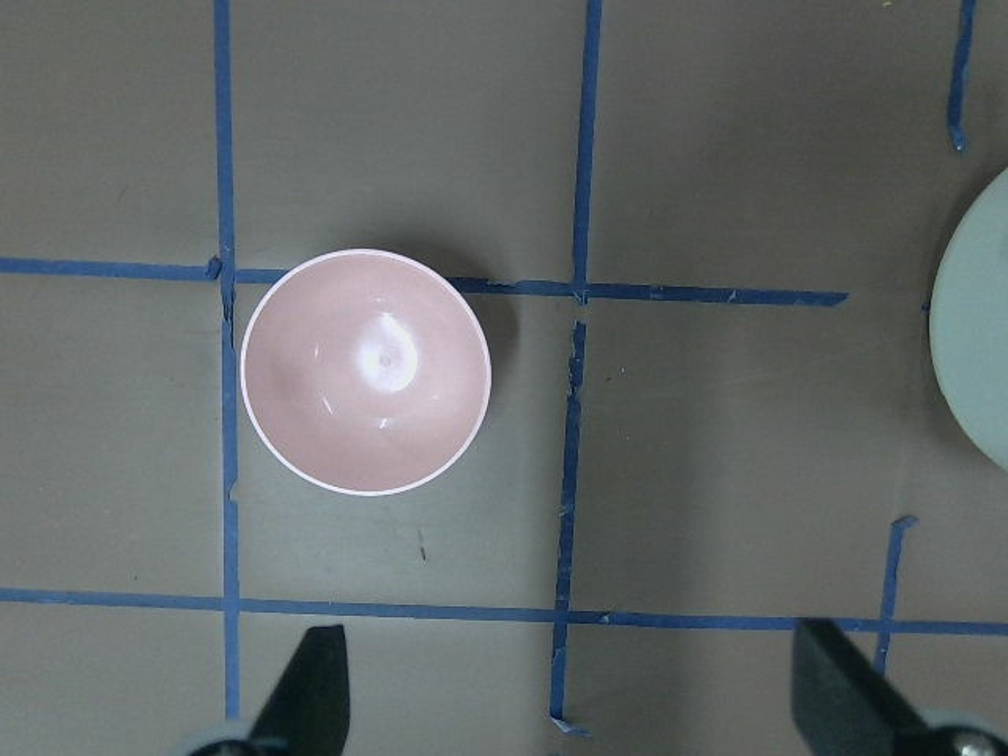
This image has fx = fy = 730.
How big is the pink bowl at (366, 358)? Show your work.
Physical size ≈ 15.0 cm
Edge pixels: (276, 283), (453, 460)
Size in the image = √((453 - 276)² + (460 - 283)²) = 250 px
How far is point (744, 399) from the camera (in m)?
0.512
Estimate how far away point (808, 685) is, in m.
0.137
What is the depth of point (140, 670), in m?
0.538
